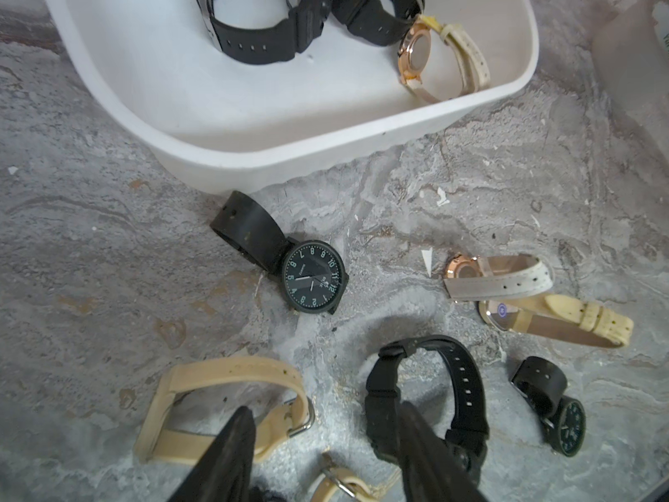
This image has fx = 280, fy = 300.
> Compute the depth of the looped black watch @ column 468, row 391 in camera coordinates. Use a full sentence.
The camera sees the looped black watch @ column 468, row 391 at a depth of 18.2 cm.
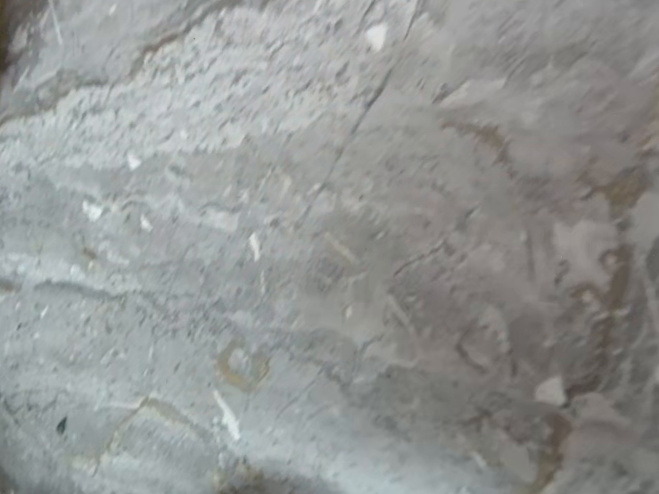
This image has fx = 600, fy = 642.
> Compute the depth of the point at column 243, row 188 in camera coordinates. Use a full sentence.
The camera sees the point at column 243, row 188 at a depth of 16.2 cm.
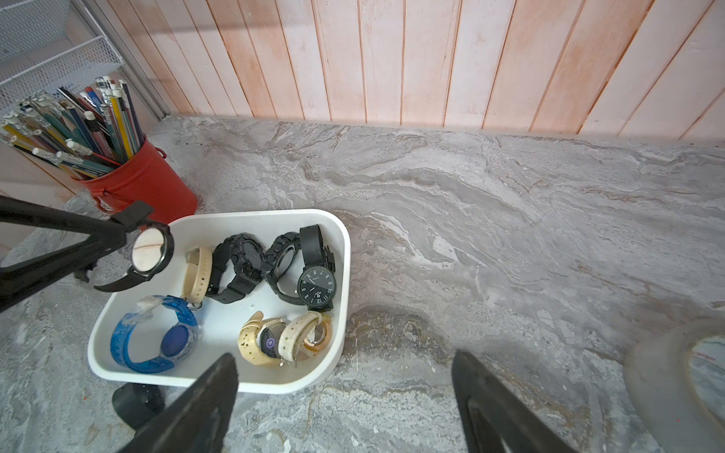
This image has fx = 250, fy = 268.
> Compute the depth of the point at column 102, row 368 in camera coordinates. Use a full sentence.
The camera sees the point at column 102, row 368 at a depth of 22.1 cm.
